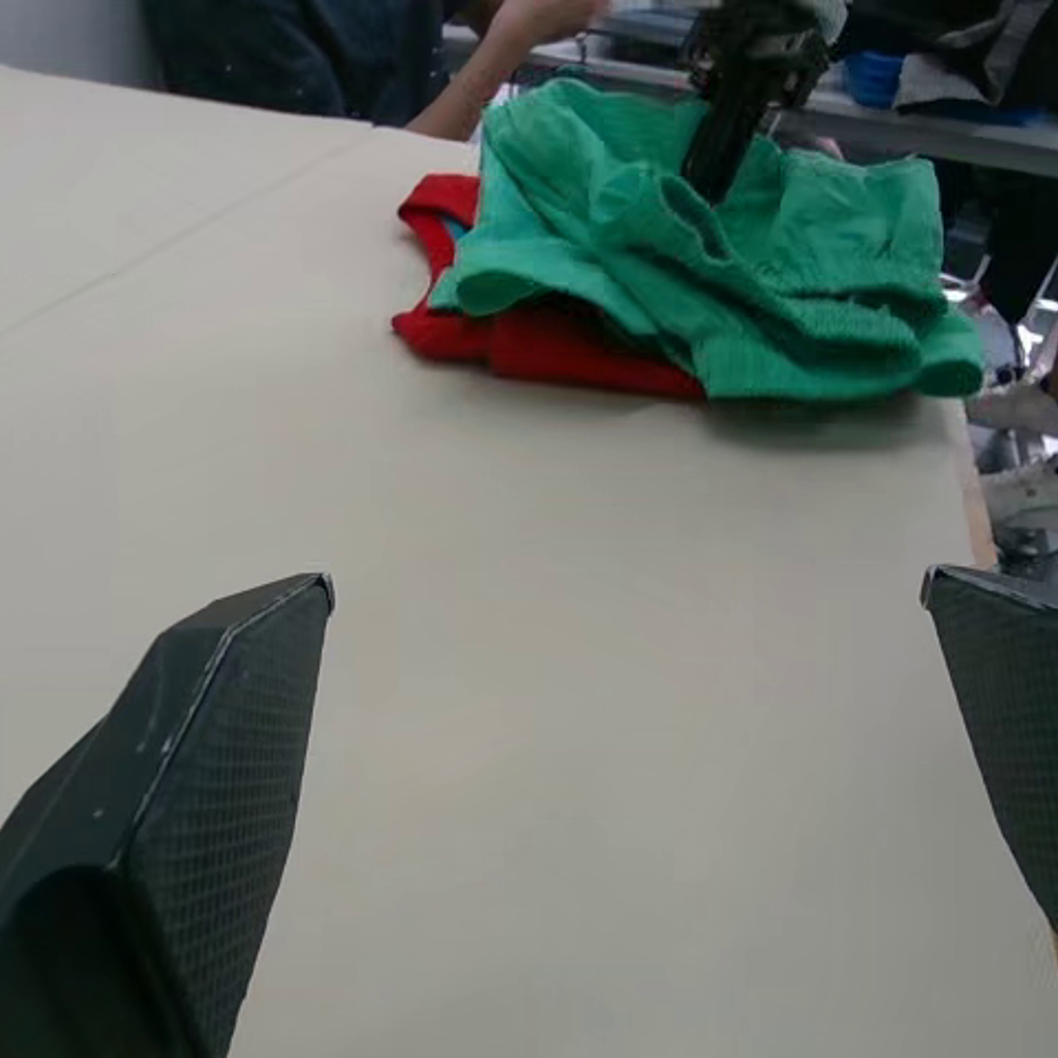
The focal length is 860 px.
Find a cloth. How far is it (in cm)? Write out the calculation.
Location: (794, 292)
Edges: (482, 191), (962, 317)
Apparent span = sqrt((962 - 482)^2 + (317 - 191)^2) = 496 px
Real span ≈ 23.4 cm
Distance from the camera = focal length * real span / apparent span = 860 * 23.4 / 496 = 40.6 cm
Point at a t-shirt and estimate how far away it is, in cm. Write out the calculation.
Location: (364, 60)
Edges: (162, 62), (444, 62)
Apparent span = 444 - 162 = 282 px
Real span ≈ 31.1 cm
Distance from the camera = focal length * real span / apparent span = 860 * 31.1 / 282 = 94.8 cm
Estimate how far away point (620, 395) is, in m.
0.364
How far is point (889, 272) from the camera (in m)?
0.384
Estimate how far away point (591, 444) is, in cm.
33.1
